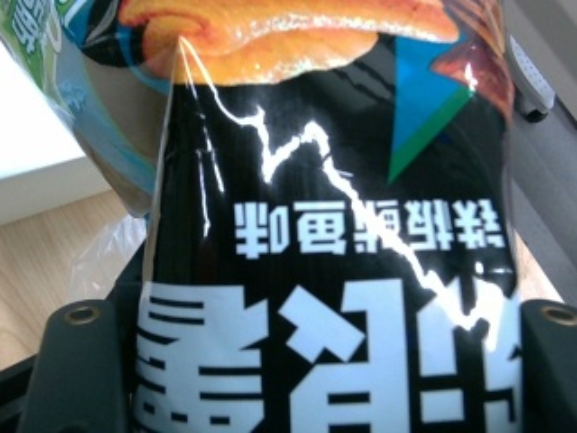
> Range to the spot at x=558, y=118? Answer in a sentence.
Measured from the camera, the spot at x=558, y=118 is 186.8cm away.
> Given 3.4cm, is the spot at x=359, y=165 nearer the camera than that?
nope
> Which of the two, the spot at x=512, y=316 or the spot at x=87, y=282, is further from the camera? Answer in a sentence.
In terms of distance to the camera, between the spot at x=512, y=316 and the spot at x=87, y=282 the larger belongs to the spot at x=87, y=282.
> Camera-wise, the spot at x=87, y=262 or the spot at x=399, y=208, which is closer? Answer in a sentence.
The nearer to the camera, of the spot at x=87, y=262 and the spot at x=399, y=208, is the spot at x=399, y=208.
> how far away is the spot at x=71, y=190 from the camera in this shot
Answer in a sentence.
From where the picture was taken, the spot at x=71, y=190 is about 24.3cm away.
